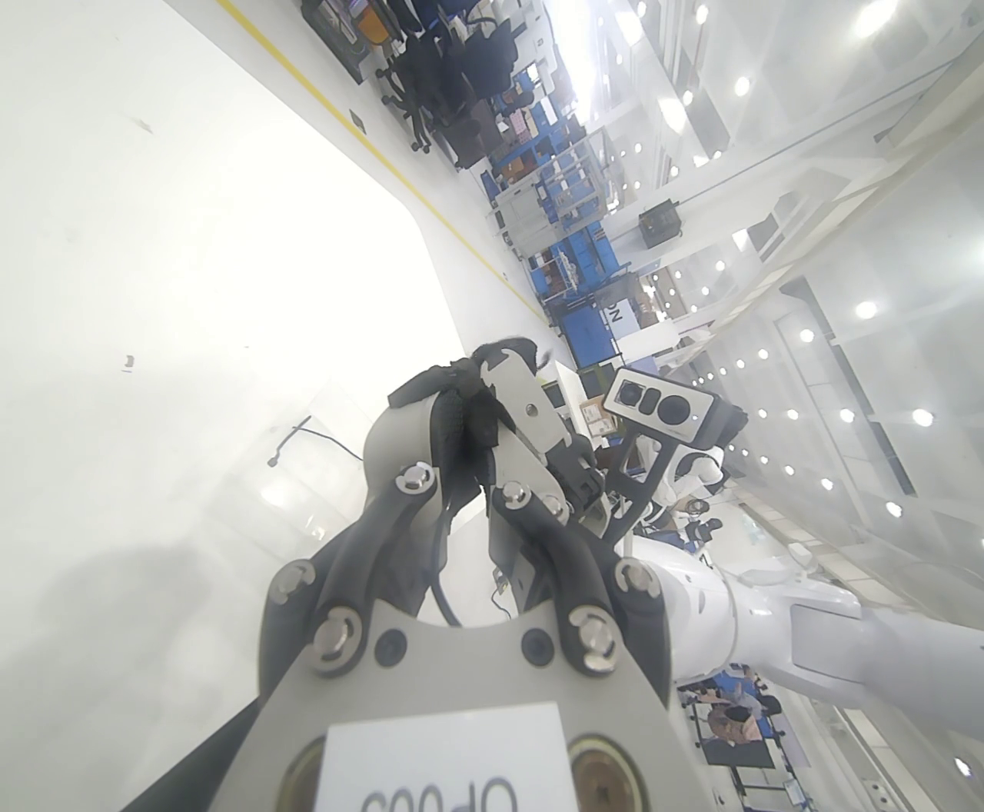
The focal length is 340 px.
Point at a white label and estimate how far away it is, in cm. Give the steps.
Pixel: (443, 757)
Endpoints: (321, 757), (567, 757)
Apparent span = 567 - 321 = 246 px
True span: about 3.5 cm
Depth = focal length * true span / apparent span = 340 * 3.5 / 246 = 4.8 cm
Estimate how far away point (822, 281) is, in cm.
483.3
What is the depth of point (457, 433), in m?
0.12
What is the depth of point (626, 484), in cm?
23.8
